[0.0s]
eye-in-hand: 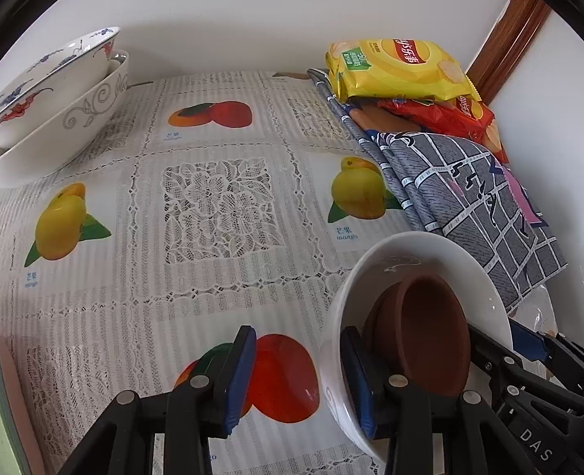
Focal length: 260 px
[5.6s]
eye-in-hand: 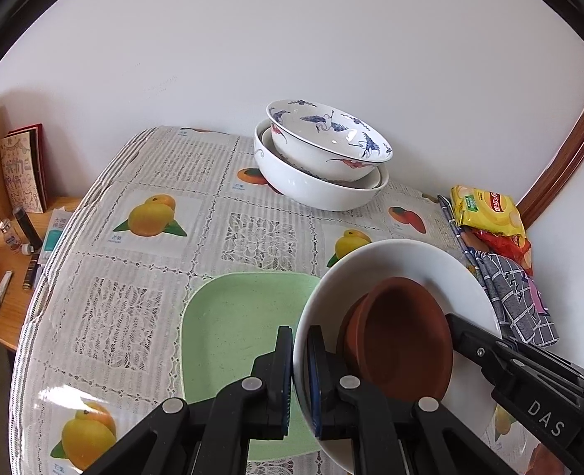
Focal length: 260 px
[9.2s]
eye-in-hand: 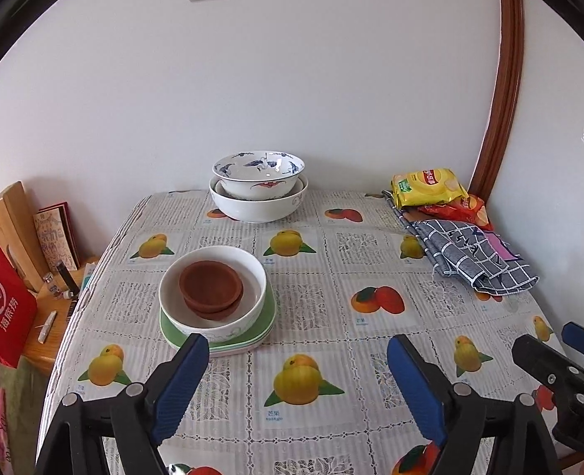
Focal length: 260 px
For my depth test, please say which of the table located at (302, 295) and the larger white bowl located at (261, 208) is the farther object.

It's the larger white bowl.

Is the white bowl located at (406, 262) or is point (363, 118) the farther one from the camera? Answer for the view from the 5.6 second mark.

I'd go with point (363, 118).

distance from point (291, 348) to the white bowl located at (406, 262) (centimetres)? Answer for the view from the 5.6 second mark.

8.0 centimetres or so.

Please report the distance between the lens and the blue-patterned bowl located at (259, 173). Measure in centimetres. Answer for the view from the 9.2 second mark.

56.5 centimetres or so.

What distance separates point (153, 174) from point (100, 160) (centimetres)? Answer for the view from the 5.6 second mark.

Somewhere around 25.6 centimetres.

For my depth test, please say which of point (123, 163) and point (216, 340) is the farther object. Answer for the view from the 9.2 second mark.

Point (123, 163), it's more distant.

